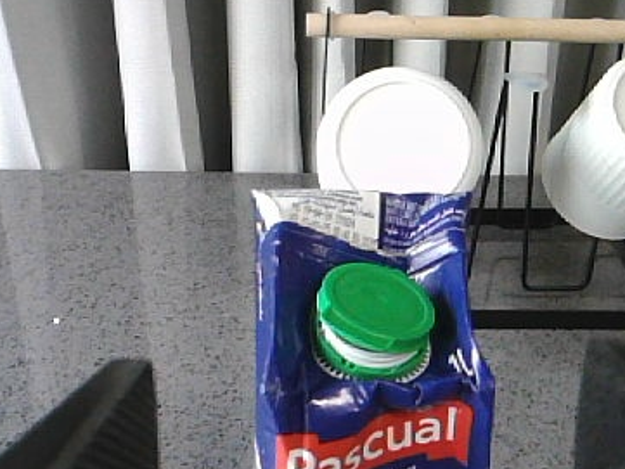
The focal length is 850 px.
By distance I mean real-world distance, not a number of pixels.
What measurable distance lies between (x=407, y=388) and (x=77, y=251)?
1.406 feet

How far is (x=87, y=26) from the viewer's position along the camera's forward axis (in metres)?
0.670

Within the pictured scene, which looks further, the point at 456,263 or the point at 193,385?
the point at 193,385

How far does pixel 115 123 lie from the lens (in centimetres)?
72.0

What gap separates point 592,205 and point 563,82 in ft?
0.602

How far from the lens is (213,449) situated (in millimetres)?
439

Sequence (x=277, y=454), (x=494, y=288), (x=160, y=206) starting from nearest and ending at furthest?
(x=277, y=454) → (x=494, y=288) → (x=160, y=206)

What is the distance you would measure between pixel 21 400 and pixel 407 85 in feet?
0.859

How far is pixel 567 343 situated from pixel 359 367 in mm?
329

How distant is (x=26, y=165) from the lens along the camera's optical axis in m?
0.700

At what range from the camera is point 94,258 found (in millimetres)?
590

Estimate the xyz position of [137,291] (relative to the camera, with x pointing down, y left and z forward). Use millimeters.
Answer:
(36, 110, 557)

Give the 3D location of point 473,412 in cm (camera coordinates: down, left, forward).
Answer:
(4.4, -4.0, 21.3)

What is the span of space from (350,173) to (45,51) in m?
0.331

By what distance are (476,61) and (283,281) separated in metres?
0.457

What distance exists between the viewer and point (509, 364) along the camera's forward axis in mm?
490

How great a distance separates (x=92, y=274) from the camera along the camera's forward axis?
57.4cm

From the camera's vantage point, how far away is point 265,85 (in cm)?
65.5

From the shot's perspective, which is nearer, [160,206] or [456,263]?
[456,263]

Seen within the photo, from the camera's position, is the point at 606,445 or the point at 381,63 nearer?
the point at 606,445

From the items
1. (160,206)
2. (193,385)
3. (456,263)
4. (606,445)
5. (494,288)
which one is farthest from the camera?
(160,206)

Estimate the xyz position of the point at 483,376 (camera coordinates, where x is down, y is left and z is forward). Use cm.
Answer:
(3.5, -4.2, 20.8)

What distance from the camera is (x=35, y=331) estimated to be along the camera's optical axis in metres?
0.524
